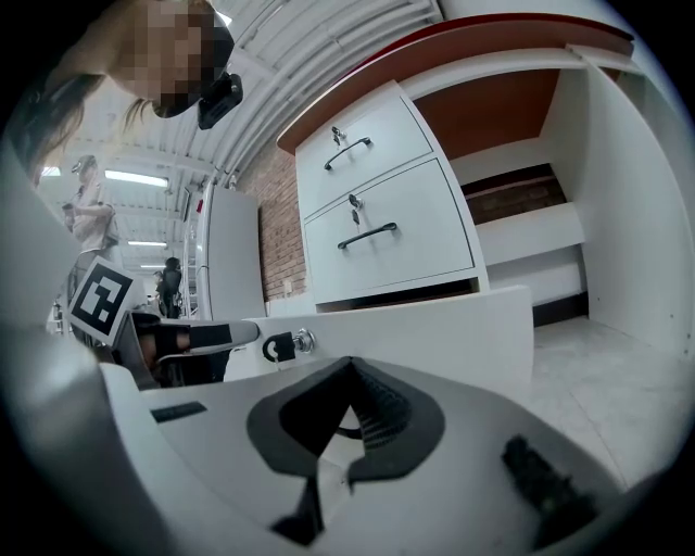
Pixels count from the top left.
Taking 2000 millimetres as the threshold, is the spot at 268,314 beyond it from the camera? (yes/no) No
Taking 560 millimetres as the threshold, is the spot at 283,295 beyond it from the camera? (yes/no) Yes
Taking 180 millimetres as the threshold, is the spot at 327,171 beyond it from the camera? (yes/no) Yes
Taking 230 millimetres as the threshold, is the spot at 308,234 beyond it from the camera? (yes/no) Yes
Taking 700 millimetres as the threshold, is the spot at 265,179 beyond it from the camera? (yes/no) Yes
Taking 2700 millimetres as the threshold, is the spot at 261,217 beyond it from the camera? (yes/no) No
